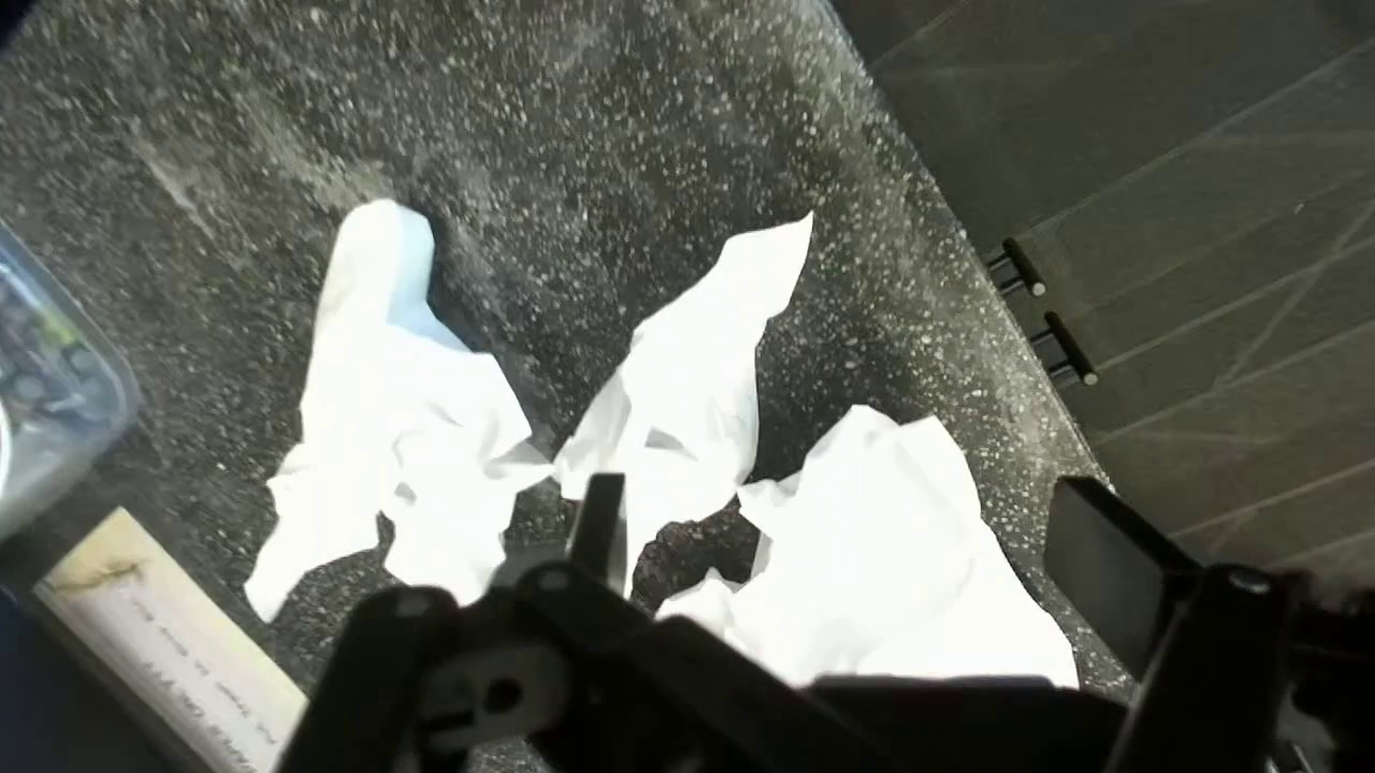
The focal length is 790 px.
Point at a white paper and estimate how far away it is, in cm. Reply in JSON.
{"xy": [670, 420], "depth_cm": 31.1}
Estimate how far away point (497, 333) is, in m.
0.36
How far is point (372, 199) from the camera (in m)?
0.35
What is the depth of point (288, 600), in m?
0.46
